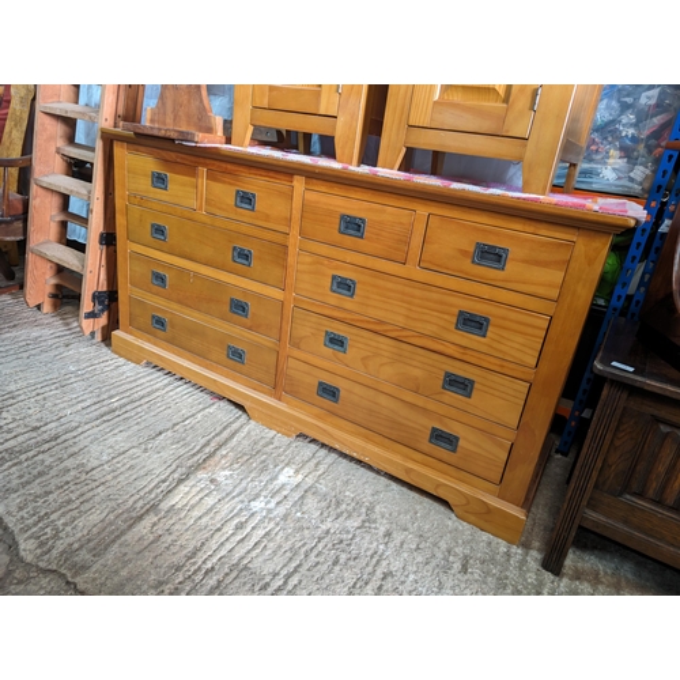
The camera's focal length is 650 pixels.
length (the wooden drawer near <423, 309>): 0.70m
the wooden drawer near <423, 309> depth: 1.81m
